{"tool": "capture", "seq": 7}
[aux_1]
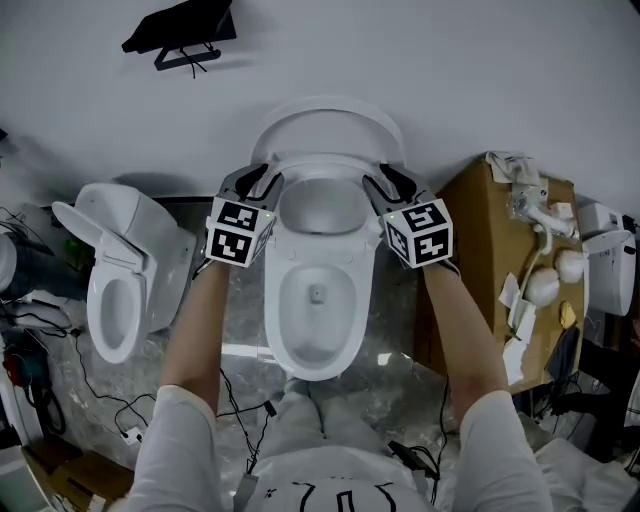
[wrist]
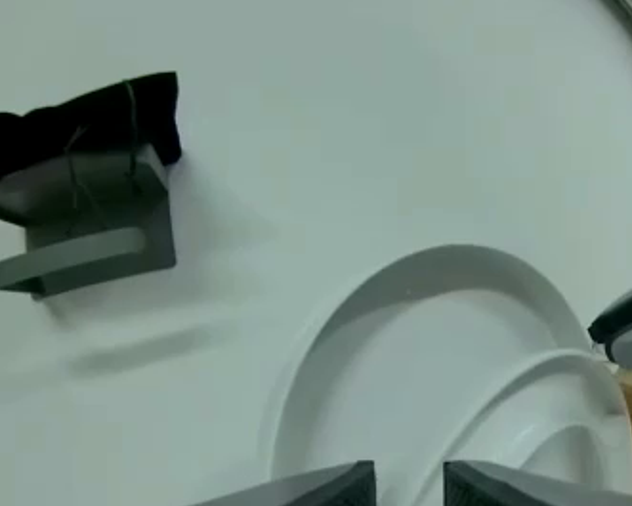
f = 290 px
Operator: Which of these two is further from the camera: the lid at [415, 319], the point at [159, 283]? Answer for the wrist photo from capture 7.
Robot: The point at [159, 283].
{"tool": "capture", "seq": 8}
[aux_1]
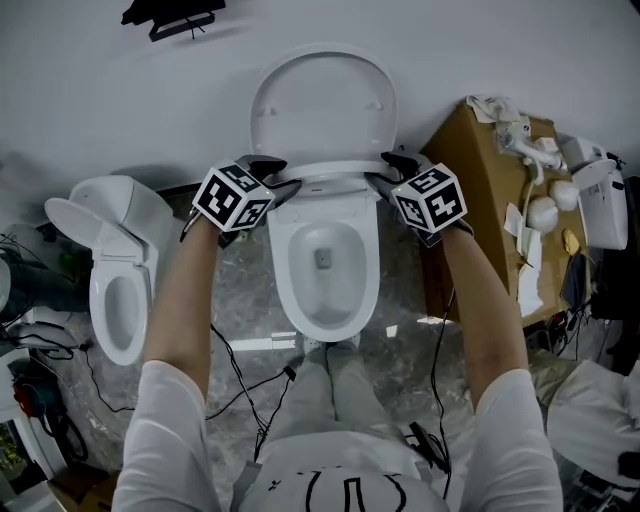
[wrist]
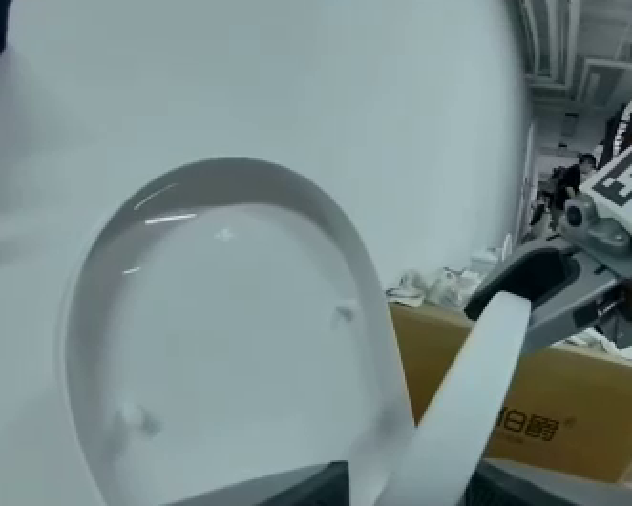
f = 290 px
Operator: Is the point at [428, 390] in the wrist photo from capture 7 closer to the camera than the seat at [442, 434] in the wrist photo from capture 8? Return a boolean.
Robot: False
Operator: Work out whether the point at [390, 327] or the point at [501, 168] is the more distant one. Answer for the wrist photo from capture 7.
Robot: The point at [501, 168].
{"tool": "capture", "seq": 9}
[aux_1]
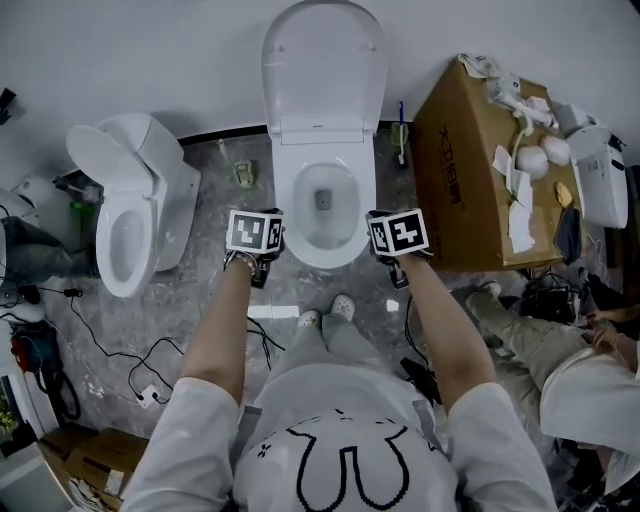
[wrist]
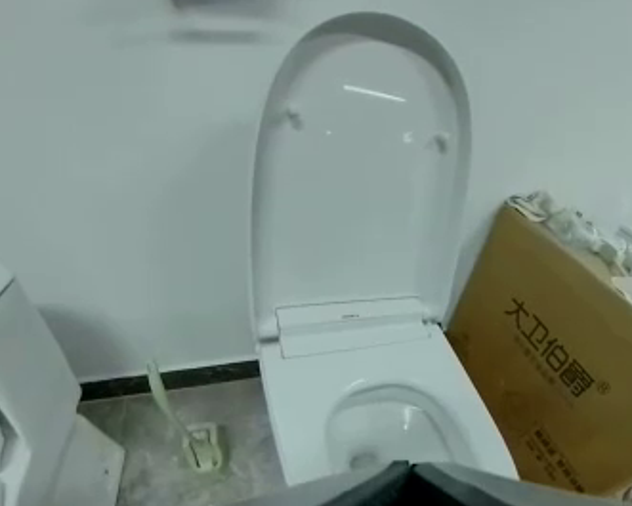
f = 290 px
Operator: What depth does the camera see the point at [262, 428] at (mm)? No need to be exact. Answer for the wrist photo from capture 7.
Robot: 306 mm.
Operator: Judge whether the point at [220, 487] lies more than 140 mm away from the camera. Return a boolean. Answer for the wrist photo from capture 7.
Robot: True
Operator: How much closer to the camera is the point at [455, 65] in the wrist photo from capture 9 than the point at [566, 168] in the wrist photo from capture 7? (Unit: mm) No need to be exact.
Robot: 121 mm.
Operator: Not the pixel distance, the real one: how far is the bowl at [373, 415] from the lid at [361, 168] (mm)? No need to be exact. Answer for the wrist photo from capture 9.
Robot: 498 mm.
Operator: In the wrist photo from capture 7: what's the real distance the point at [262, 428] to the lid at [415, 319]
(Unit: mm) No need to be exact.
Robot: 233 mm.
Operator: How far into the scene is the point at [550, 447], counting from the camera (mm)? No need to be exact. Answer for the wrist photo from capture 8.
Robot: 459 mm.
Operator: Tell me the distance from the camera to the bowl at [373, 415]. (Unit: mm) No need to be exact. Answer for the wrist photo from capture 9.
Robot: 553 mm.
